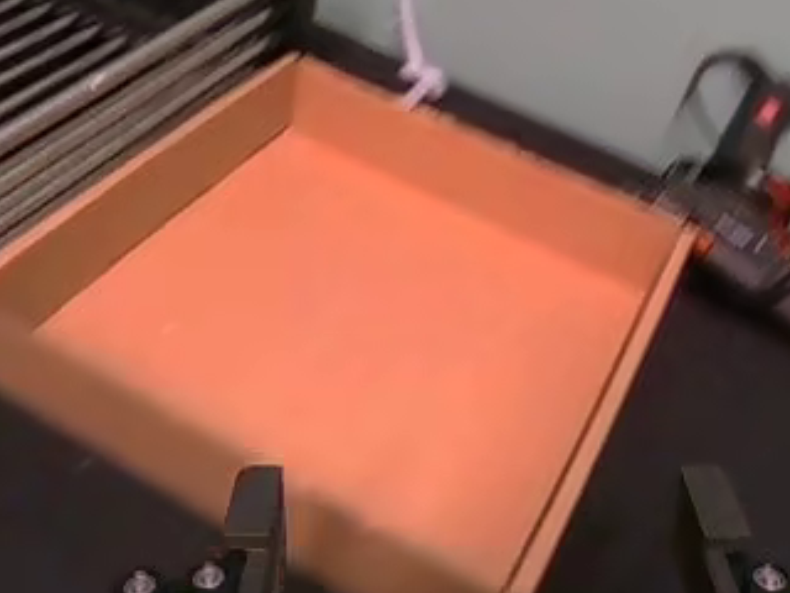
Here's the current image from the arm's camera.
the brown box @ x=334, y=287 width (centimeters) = 19.9
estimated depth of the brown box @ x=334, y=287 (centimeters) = 39.1
